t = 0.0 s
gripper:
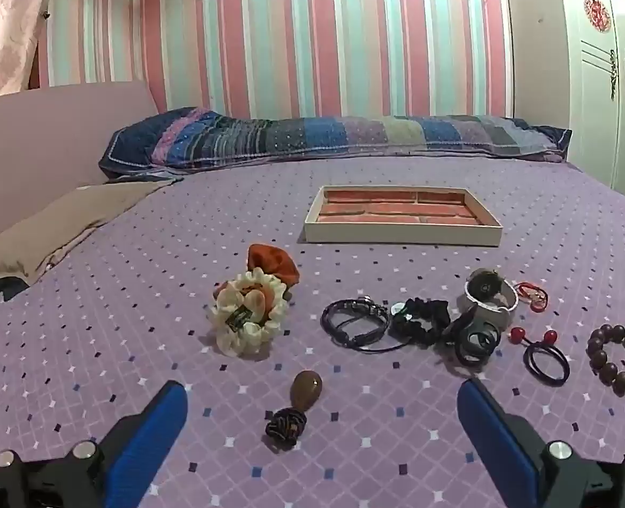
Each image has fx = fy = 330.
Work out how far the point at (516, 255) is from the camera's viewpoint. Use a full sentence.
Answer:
The distance between the lens and the point at (516, 255) is 46.0 cm.
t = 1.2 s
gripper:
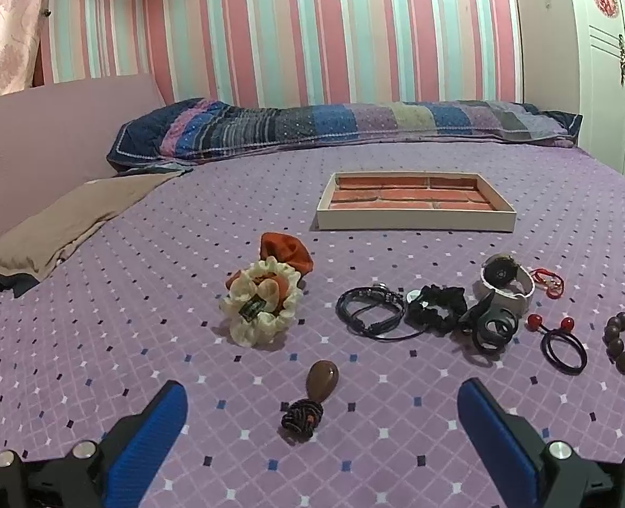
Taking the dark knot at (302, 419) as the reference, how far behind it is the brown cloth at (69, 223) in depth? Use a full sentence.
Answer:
The brown cloth at (69, 223) is more remote from the camera than the dark knot at (302, 419) by 49.7 cm.
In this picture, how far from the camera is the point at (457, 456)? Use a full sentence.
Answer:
Looking through the camera, the point at (457, 456) is about 18.6 cm away.
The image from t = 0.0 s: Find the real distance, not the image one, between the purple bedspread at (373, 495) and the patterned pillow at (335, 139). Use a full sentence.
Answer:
The Euclidean distance from the purple bedspread at (373, 495) to the patterned pillow at (335, 139) measures 127.0 cm.
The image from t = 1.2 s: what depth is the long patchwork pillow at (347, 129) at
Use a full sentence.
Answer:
The camera sees the long patchwork pillow at (347, 129) at a depth of 124.9 cm.
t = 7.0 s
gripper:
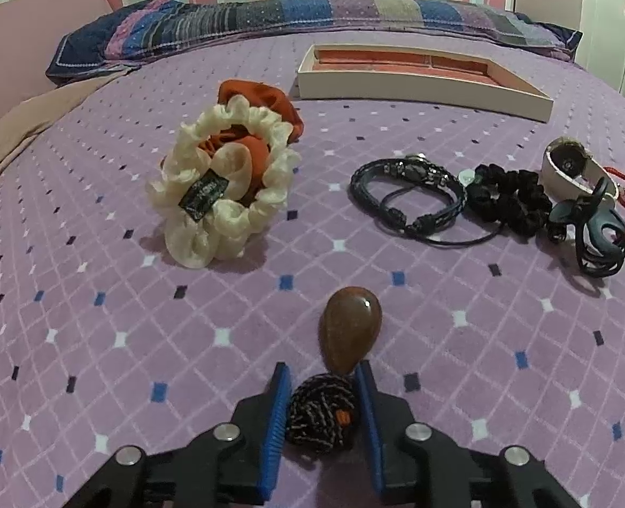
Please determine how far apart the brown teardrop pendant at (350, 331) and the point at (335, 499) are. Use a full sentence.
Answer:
The real-world distance between the brown teardrop pendant at (350, 331) and the point at (335, 499) is approximately 6.6 cm.
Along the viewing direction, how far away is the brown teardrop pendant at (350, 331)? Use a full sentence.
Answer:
The distance between the lens and the brown teardrop pendant at (350, 331) is 12.8 cm.
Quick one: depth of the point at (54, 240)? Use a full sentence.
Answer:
The point at (54, 240) appears at a camera distance of 19.7 cm.
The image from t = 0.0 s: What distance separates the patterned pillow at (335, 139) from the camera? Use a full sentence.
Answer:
The distance from the camera to the patterned pillow at (335, 139) comes out to 128.0 cm.
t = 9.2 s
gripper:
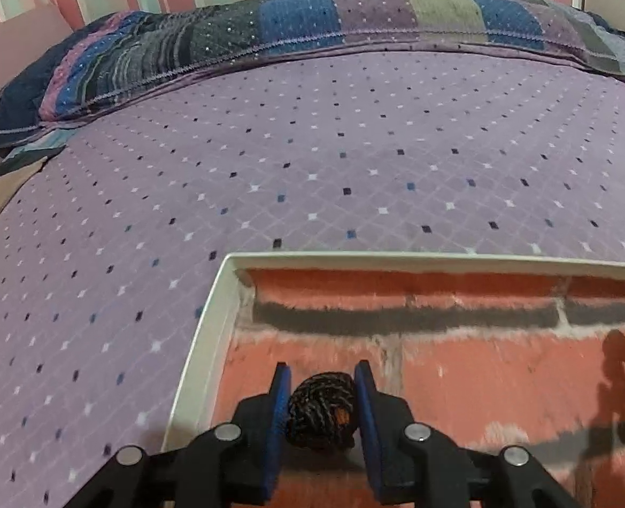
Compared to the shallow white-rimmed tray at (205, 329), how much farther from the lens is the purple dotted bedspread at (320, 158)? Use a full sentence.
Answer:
The extra depth of the purple dotted bedspread at (320, 158) over the shallow white-rimmed tray at (205, 329) is 14.6 cm.
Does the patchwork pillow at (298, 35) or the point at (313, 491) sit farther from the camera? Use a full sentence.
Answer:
Of the patchwork pillow at (298, 35) and the point at (313, 491), the one sitting further away is the patchwork pillow at (298, 35).
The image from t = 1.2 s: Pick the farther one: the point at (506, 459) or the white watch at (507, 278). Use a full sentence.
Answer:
Between the point at (506, 459) and the white watch at (507, 278), the object deeper in the scene is the white watch at (507, 278).
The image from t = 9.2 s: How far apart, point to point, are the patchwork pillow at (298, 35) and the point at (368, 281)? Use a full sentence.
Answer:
The patchwork pillow at (298, 35) and the point at (368, 281) are 62.0 cm apart.
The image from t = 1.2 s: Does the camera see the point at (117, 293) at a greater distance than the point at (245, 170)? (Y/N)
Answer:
N
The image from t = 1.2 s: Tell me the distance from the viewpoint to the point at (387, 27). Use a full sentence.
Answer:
From the lens, the point at (387, 27) is about 155.9 cm away.
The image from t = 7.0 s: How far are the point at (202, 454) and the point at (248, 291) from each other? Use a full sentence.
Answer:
The actual distance between the point at (202, 454) and the point at (248, 291) is close to 9.5 cm.
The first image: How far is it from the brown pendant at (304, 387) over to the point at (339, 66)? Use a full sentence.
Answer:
The Euclidean distance from the brown pendant at (304, 387) to the point at (339, 66) measures 190.4 cm.
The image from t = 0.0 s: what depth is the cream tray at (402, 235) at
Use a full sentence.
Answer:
The range from the camera to the cream tray at (402, 235) is 51.7 cm.
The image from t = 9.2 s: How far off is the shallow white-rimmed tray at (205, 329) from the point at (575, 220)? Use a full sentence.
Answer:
From the point at (575, 220) to the shallow white-rimmed tray at (205, 329) it is 28.9 cm.
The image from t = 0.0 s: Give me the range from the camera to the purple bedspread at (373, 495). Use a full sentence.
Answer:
The distance from the camera to the purple bedspread at (373, 495) comes out to 17.9 cm.
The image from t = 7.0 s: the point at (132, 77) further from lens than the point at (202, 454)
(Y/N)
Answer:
Y
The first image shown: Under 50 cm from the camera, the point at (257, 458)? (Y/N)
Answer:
Y
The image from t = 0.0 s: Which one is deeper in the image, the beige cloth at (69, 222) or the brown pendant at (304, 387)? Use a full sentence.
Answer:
Ranking the brown pendant at (304, 387) and the beige cloth at (69, 222) by depth, the farther comes out as the beige cloth.
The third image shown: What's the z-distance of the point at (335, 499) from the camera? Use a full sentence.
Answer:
Relative to the camera, the point at (335, 499) sits at a depth of 9.2 cm.
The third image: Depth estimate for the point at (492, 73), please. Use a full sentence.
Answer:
The distance from the camera to the point at (492, 73) is 47.8 cm.
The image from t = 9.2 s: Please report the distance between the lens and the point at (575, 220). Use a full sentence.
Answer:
The range from the camera to the point at (575, 220) is 21.1 cm.
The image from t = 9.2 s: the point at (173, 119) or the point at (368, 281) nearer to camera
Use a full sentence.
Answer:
Of the point at (173, 119) and the point at (368, 281), nearest the camera position is the point at (368, 281).
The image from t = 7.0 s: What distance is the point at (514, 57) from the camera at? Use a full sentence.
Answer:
The distance from the camera to the point at (514, 57) comes out to 74.4 cm.
